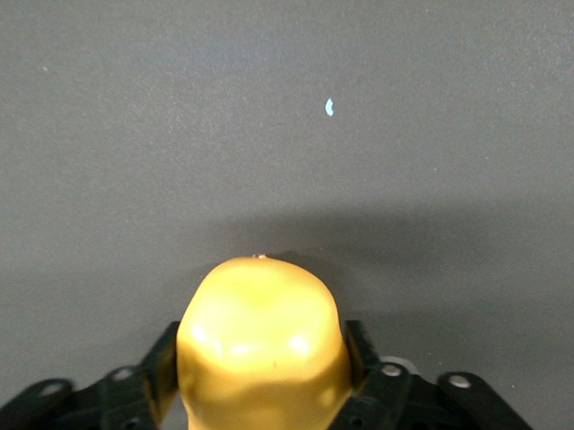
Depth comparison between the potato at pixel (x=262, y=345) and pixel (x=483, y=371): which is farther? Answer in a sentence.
Pixel (x=483, y=371) is the farther one.
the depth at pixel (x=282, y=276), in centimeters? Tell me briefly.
Around 14.0 centimetres.
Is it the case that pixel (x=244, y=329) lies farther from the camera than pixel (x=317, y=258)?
no
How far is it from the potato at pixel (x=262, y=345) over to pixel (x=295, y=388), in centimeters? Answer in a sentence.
My estimate is 1.9 centimetres.
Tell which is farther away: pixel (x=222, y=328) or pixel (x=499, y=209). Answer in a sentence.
I'd go with pixel (x=499, y=209).
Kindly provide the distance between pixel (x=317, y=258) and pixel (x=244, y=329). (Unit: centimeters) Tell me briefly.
5.2 centimetres or so.
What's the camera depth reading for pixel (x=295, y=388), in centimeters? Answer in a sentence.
Its depth is about 12.1 centimetres.
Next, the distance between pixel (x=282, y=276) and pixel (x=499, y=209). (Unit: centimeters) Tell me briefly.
Best guess: 10.4 centimetres.
